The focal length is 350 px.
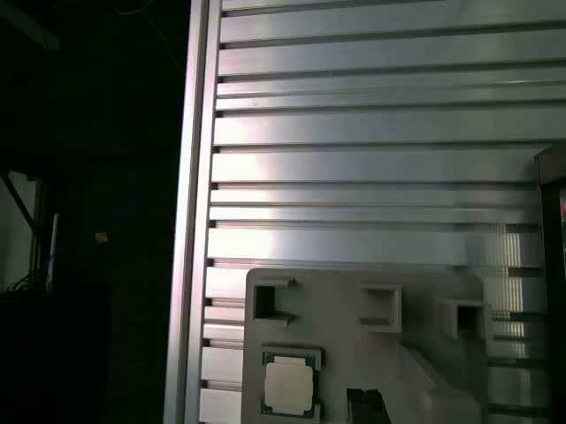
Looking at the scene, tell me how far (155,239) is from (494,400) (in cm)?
113.9

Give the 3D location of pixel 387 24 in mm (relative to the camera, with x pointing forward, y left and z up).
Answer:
(346, -105, 193)

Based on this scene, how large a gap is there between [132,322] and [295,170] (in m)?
1.122

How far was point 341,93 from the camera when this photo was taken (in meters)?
0.346

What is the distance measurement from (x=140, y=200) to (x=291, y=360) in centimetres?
108.8

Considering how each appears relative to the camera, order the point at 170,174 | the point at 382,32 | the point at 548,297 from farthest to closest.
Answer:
the point at 170,174 > the point at 382,32 > the point at 548,297

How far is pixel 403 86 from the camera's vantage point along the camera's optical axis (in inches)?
13.49

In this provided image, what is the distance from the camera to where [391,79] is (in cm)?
34.3

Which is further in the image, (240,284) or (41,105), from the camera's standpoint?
(41,105)

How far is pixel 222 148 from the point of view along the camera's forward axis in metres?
0.358

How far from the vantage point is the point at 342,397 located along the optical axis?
328 millimetres

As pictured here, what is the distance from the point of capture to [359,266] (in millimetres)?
337

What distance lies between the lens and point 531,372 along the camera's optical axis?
1.017 feet

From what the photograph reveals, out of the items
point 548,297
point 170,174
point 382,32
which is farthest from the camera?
point 170,174

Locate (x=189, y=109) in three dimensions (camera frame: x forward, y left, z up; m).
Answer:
(0.361, 0.095, 0.111)

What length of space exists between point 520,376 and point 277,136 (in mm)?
314

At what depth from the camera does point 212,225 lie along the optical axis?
35.5 cm

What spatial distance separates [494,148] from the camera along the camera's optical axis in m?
0.331

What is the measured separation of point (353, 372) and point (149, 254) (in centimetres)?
106.3

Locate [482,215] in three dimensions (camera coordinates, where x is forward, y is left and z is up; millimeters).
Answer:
(330, -190, 2)

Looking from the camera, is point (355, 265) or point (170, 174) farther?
point (170, 174)

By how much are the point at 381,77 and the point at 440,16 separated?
85mm
